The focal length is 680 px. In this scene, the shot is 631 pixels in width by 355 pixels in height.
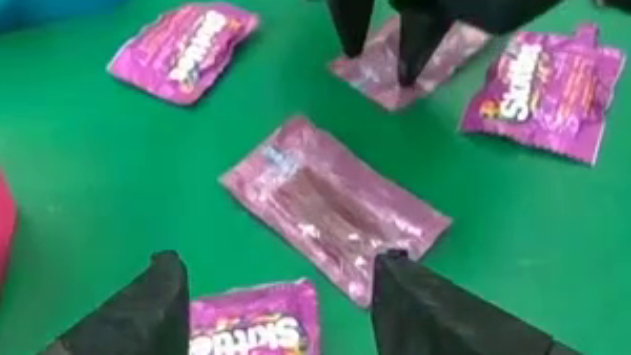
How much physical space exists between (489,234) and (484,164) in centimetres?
4.3

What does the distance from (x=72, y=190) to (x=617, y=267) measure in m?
0.289

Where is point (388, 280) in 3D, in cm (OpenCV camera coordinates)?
(1.0, 1.5, 10.0)

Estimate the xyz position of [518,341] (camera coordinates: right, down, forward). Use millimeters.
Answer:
(22, 18, 78)

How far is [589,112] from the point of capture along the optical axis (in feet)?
1.260

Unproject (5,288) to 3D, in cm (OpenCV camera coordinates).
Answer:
(-16.9, 6.1, 35.2)

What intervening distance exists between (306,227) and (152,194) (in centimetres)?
9.3

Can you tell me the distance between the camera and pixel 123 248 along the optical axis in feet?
1.188

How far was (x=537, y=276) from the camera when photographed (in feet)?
1.092

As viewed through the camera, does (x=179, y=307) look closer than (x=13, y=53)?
Yes

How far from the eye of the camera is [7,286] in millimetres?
353

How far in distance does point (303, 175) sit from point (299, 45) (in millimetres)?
110

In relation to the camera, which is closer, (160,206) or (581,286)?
(581,286)

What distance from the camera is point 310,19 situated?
0.459 metres

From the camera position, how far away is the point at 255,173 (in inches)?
14.94

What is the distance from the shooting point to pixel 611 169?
1.200ft

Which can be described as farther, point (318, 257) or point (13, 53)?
point (13, 53)

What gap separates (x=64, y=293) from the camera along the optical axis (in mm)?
348

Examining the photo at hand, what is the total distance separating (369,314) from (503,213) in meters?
0.087

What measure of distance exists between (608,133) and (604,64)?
0.152ft

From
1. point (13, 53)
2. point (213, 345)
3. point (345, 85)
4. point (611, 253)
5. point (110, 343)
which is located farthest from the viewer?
point (13, 53)

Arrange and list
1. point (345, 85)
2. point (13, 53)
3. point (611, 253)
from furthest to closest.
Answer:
point (13, 53)
point (345, 85)
point (611, 253)

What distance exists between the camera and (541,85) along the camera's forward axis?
390 millimetres
